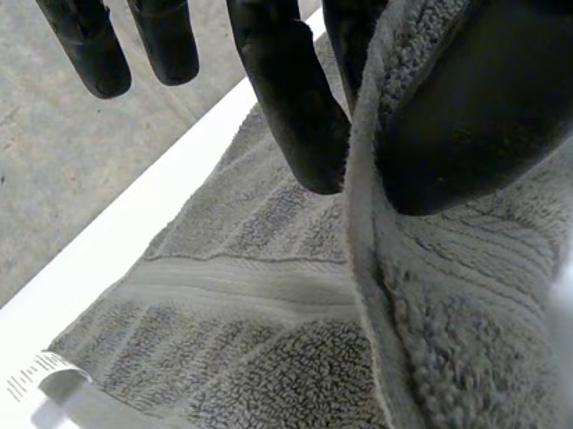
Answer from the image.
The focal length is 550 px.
how far away is the spot at pixel 61,315 from the camera in this shot
Options: 39 inches | 21 inches
21 inches
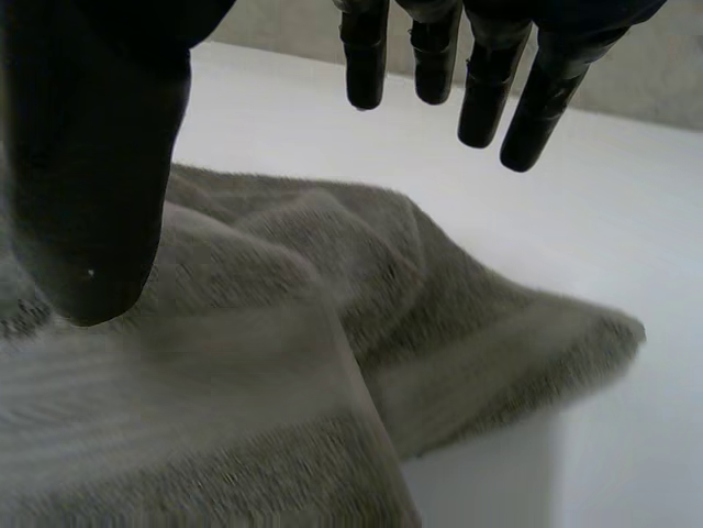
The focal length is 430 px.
how far away is the spot at pixel 246,65 from the camera in this shot
Options: 30 inches | 56 inches
30 inches
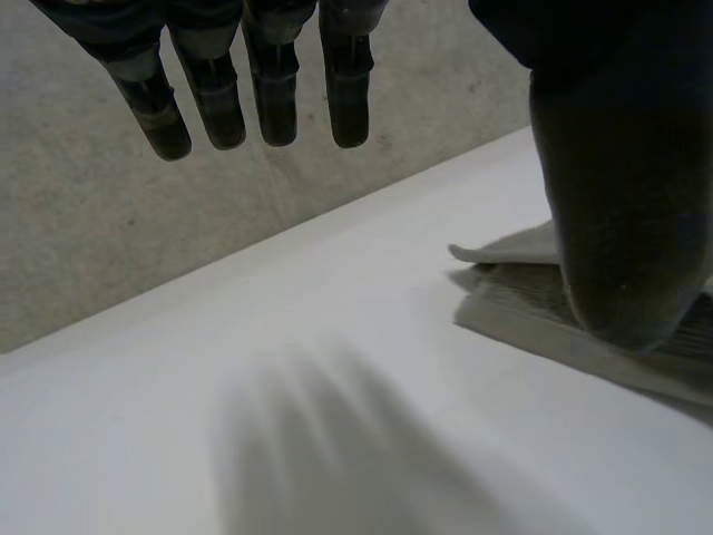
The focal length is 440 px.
how far away is the spot at pixel 322,86 from the camera in this shot
Options: 27 inches | 247 inches | 57 inches | 119 inches
27 inches
